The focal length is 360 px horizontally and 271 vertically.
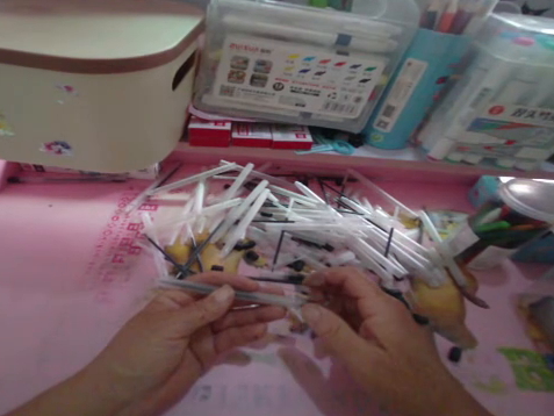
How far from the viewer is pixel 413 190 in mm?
533

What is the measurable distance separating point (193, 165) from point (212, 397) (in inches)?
12.83

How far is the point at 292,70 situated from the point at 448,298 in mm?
342

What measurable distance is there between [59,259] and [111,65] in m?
0.300

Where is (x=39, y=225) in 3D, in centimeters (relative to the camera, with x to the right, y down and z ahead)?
(-27.1, 2.6, 40.9)

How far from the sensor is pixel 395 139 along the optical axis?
0.353 meters

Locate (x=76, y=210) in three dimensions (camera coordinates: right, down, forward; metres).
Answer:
(-0.242, 0.002, 0.429)

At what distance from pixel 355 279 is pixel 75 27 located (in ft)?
1.024

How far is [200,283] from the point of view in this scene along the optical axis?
1.036 feet

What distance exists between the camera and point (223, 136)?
31.4 cm

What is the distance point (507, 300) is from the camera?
43.3cm

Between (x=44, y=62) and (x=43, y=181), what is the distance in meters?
0.336

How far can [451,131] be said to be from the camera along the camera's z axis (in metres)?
0.315

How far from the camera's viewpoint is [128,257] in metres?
0.396

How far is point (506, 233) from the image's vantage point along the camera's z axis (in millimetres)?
402

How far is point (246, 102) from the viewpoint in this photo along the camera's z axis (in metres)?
0.306

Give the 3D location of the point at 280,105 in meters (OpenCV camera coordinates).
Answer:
(0.004, -0.123, 0.309)

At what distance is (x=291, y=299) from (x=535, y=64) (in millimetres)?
294

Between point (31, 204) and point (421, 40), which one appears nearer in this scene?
point (421, 40)
